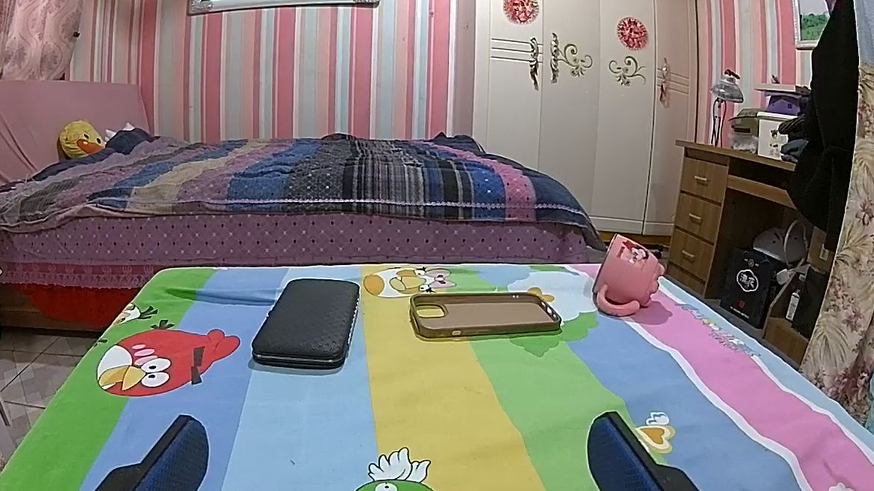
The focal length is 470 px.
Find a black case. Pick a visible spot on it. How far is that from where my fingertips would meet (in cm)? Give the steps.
Where the fingertips would meet: at (394, 411), depth ≈ 13.1 cm
Black case: at (309, 325), depth ≈ 41.6 cm
Forward = object depth - fingertip depth = 41.6 - 13.1 = 28.5 cm
Right of the fingertips ≈ -7.7 cm
Down from the fingertips ≈ -0.3 cm
Distance = √(forward² + right² + down²) = √(28.5² + (-7.7)² + (-0.3)²) = 29.5 cm
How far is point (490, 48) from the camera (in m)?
2.334
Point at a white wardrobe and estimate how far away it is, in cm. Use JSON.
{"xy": [576, 13], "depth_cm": 226.8}
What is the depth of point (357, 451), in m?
0.284
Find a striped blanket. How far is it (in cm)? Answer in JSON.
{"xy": [442, 176], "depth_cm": 126.1}
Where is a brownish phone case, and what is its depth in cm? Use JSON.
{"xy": [471, 315], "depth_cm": 46.9}
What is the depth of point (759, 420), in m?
0.289
